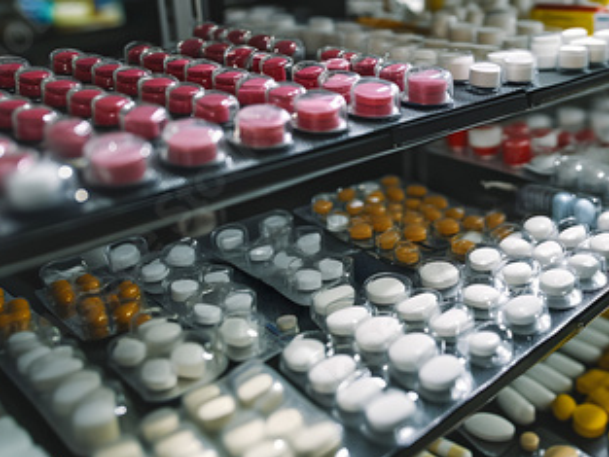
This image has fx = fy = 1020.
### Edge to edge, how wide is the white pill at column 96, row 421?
0.9 cm.

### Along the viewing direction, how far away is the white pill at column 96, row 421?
19.4 cm.

